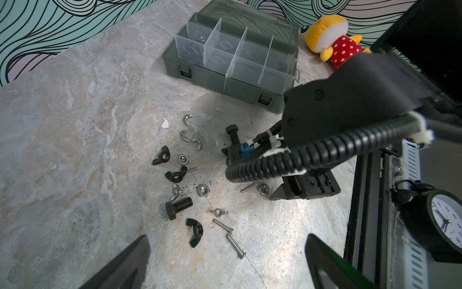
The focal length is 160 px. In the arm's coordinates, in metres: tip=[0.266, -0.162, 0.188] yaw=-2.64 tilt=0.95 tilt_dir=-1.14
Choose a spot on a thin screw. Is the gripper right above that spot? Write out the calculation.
Thin screw: at (241, 253)
Going straight down, the gripper lands at: (216, 238)
Offset right in the picture ≈ 0.039 m
Offset up in the picture ≈ -0.019 m
Picture right, in the arm's axes = (cos(yaw), sin(yaw)) = (cos(-2.64), sin(-2.64)) = (-0.877, -0.481)
Picture up, in the arm's axes = (-sin(yaw), cos(yaw)) = (0.481, -0.877)
Move = offset right × picture right + offset up × picture up = 0.039 × (-0.877, -0.481) + (-0.019) × (0.481, -0.877) = (-0.043, -0.002) m
Target = tip + move = (0.266, -0.162) + (-0.043, -0.002) = (0.223, -0.164) m
Distance to move = √((-0.043)² + (-0.002)²) = 0.043 m
Lined up (within 0.02 m)? 0.043 ≥ 0.02, so no
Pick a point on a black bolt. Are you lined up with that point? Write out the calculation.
Black bolt: at (183, 204)
Going straight down, the gripper lands at: (216, 238)
Offset right in the picture ≈ -0.055 m
Offset up in the picture ≈ 0.046 m
Picture right, in the arm's axes = (cos(yaw), sin(yaw)) = (cos(-2.64), sin(-2.64)) = (-0.877, -0.481)
Picture up, in the arm's axes = (-sin(yaw), cos(yaw)) = (0.481, -0.877)
Move = offset right × picture right + offset up × picture up = -0.055 × (-0.877, -0.481) + 0.046 × (0.481, -0.877) = (0.070, -0.014) m
Target = tip + move = (0.266, -0.162) + (0.070, -0.014) = (0.336, -0.176) m
Distance to move = √(0.070² + (-0.014)²) = 0.071 m
Lined up (within 0.02 m)? 0.071 ≥ 0.02, so no
